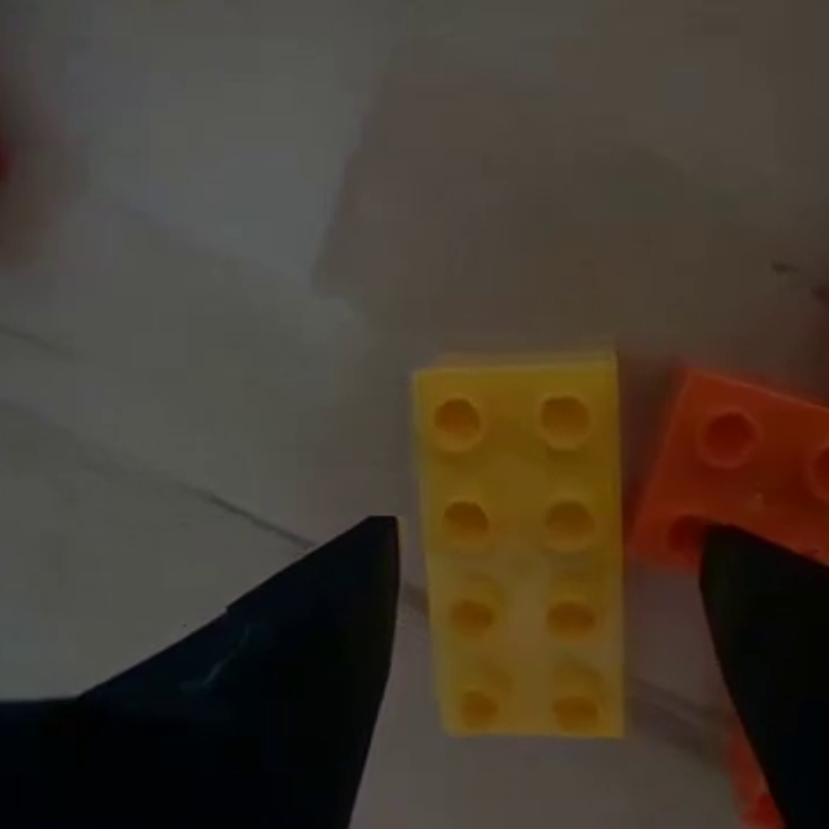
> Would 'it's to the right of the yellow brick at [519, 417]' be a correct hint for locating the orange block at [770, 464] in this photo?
Yes.
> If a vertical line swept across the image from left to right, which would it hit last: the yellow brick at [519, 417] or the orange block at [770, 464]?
The orange block.
